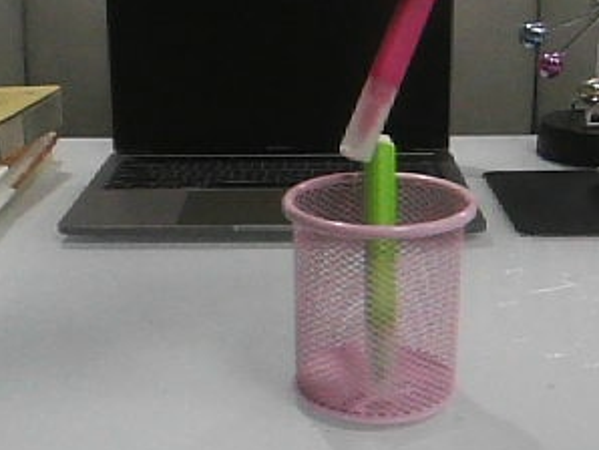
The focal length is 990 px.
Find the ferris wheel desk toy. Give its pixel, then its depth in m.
(579, 27), 1.123 m
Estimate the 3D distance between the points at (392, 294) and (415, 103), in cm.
48.0
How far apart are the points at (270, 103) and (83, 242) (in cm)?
25.7
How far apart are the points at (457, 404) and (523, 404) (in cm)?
3.3
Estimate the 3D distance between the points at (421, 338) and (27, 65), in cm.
95.9
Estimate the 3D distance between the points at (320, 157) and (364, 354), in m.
0.465
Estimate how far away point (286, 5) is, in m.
0.856
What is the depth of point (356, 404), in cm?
45.8
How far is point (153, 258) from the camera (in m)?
0.688
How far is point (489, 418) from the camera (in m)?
0.473
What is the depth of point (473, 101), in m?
1.118
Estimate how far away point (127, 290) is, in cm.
62.5
